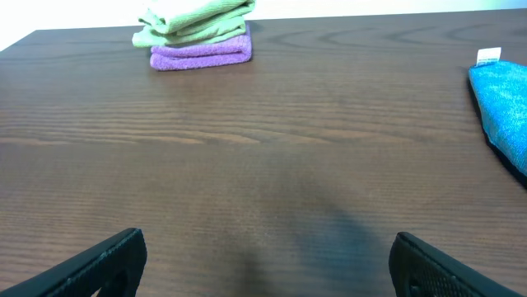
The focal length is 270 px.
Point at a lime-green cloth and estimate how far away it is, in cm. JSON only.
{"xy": [170, 17], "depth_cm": 35.9}
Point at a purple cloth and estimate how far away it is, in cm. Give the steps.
Position in the image: (229, 52)
Endpoints: (151, 65), (250, 42)
Size in the image = √((250 − 151)² + (65 − 42)²) = 102 px
Physical size ≈ 15.4 cm
Depth = focal length × physical size ÷ size in the image = 270 × 15.4 ÷ 102 = 40.8 cm
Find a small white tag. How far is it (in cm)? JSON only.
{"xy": [489, 54], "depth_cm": 36.8}
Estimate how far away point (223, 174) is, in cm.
25.9
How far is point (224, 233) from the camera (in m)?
0.216
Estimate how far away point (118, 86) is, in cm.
39.0
